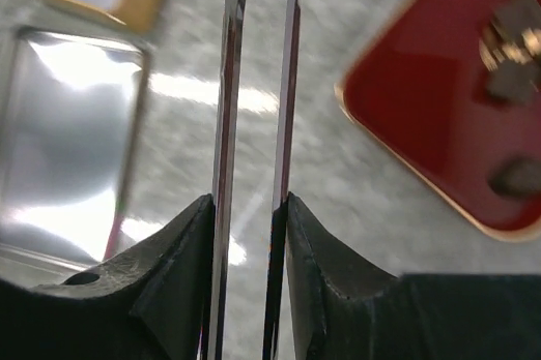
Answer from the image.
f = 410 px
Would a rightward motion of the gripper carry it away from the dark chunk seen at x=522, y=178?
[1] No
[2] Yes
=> 1
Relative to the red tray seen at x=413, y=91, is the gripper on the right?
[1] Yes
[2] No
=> 2
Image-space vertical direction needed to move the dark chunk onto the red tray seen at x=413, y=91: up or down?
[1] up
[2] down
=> 1
